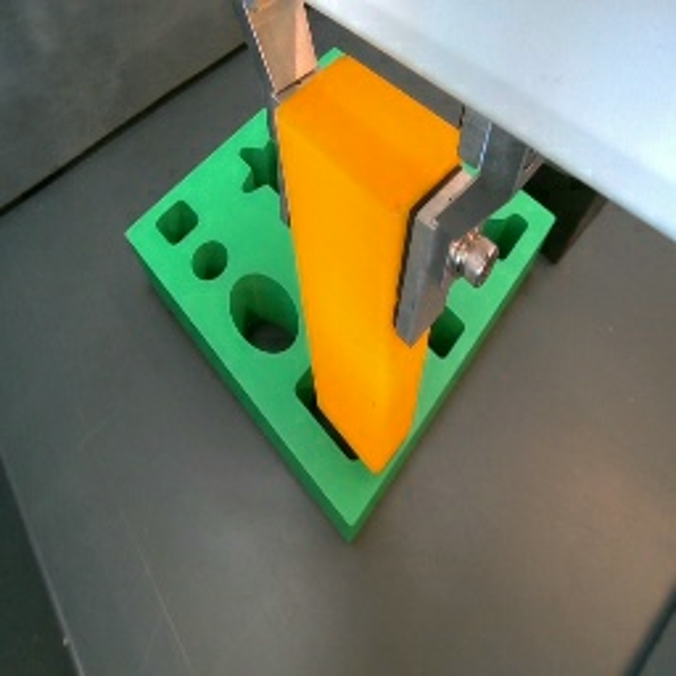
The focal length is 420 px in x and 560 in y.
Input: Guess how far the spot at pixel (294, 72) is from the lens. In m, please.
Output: 0.130 metres
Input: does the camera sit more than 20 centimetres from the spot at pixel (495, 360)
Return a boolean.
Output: True
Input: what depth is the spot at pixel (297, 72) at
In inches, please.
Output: 5.2 inches
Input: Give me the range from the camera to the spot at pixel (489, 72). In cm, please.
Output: 7.2 centimetres
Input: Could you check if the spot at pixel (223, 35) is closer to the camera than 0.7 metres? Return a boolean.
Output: True
